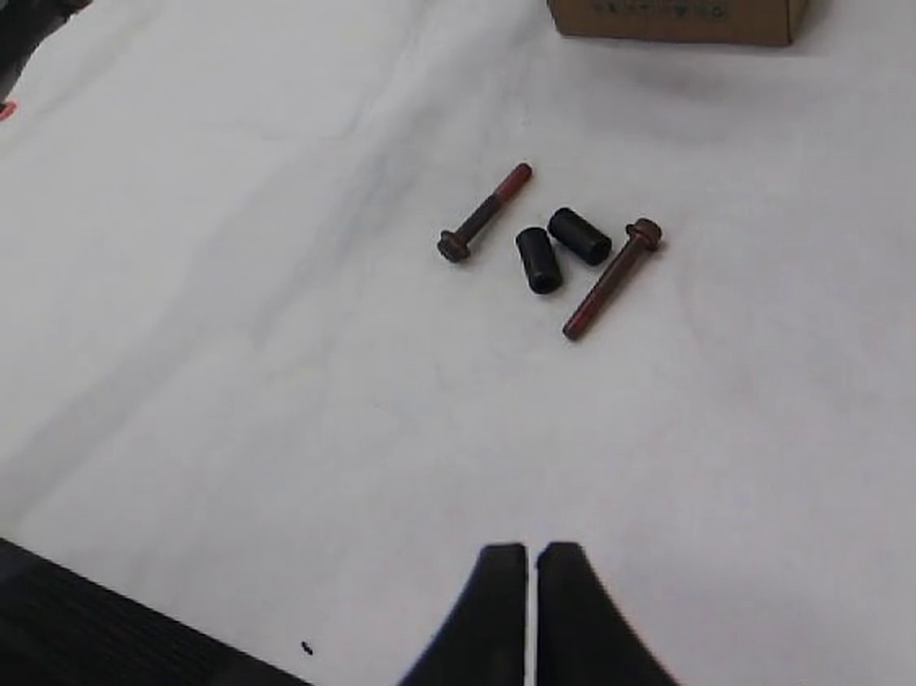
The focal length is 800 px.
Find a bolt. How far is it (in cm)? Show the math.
Pixel: (453, 244)
Endpoints: (444, 255), (532, 168)
Size in the image = √((532 - 444)² + (255 - 168)²) = 124 px
True size ≈ 7.6 cm
Distance from the camera = focal length × true size / size in the image = 800 × 7.6 / 124 = 49.0 cm
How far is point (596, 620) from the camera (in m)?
0.09
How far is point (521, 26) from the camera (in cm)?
54.3
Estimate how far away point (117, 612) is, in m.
0.42
